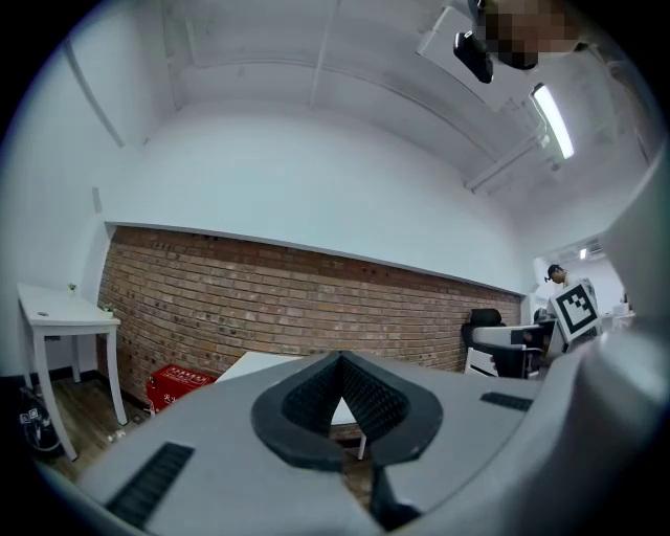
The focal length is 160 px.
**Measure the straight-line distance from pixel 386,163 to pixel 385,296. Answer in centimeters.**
My estimate is 122 centimeters.

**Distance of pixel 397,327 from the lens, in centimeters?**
Close to 109 centimeters.

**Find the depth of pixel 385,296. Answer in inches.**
Pixel 385,296 sits about 44 inches away.

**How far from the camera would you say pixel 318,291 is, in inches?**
Depth: 40 inches.

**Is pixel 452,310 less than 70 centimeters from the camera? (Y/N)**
N

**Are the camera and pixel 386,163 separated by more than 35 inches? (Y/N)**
Y

